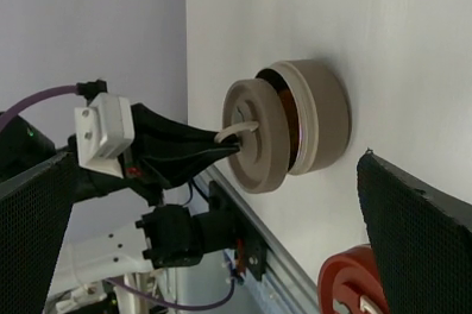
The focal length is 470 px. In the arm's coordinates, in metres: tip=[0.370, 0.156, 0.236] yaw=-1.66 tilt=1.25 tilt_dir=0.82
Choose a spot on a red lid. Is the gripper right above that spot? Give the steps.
Red lid: at (353, 308)
Spot straight below the gripper: right of the image
Offset right in the image ~ -0.118 m
Offset up in the image ~ -0.197 m
Image right, in the arm's axes = (cos(yaw), sin(yaw)) = (cos(-1.66), sin(-1.66)) = (-0.089, -0.996)
Image up, in the arm's axes = (-sin(yaw), cos(yaw)) = (0.996, -0.089)
Move = offset right * image right + offset up * image up = -0.118 * (-0.089, -0.996) + (-0.197) * (0.996, -0.089) = (-0.186, 0.135) m
New position = tip + move = (0.370, 0.156) + (-0.186, 0.135) = (0.184, 0.291) m
Distance to move = sqrt((-0.186)**2 + 0.135**2) = 0.230 m
Lined up (within 0.02 m)? 0.230 >= 0.02, so no
